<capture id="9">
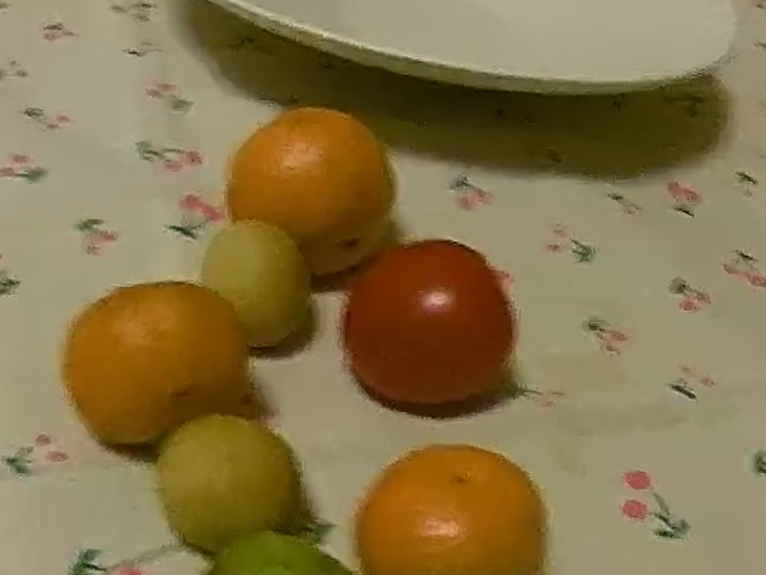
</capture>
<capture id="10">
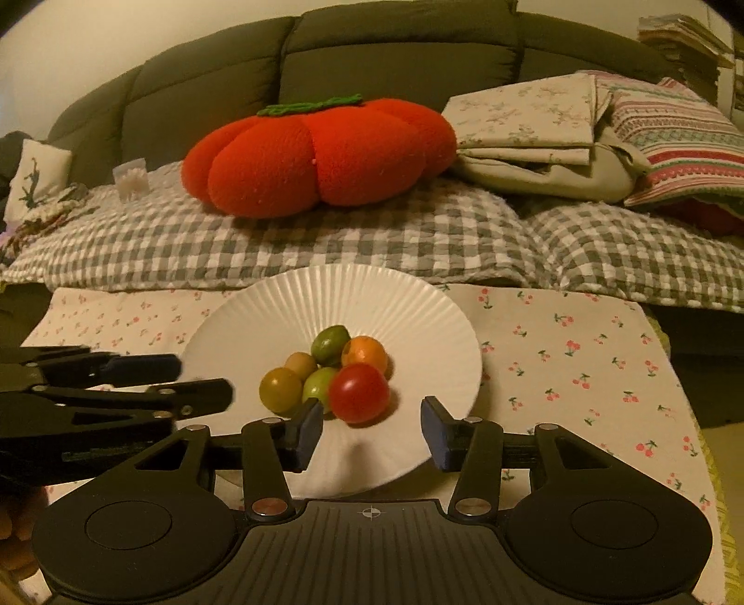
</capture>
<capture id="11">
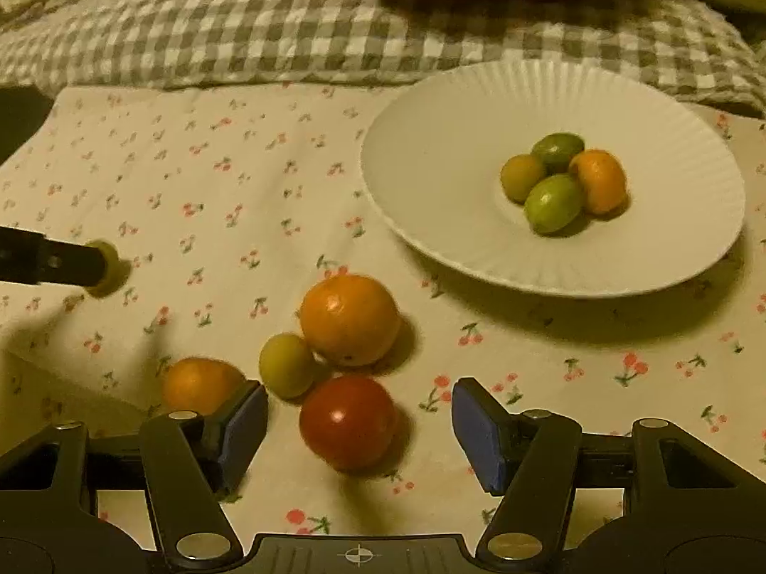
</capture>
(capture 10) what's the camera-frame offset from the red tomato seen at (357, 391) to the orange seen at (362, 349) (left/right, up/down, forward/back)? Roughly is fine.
Right: 2 millimetres / up: 22 millimetres / forward: 32 millimetres

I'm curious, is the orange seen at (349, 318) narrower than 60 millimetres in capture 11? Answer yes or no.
Yes

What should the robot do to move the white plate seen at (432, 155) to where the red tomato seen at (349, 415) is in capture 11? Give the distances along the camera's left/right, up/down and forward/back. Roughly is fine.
Left: 44 millimetres / down: 116 millimetres / back: 112 millimetres

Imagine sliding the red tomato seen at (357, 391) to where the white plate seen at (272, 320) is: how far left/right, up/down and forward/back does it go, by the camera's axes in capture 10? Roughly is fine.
Left: 74 millimetres / up: 42 millimetres / forward: 80 millimetres

